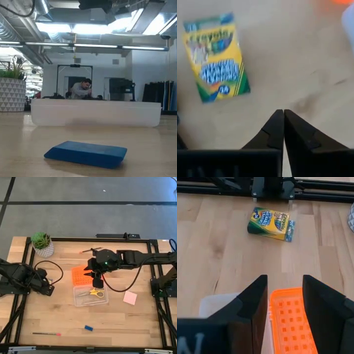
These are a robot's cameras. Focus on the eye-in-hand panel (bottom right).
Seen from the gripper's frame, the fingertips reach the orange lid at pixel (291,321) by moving 1 in right, 7 in down and 7 in forward.
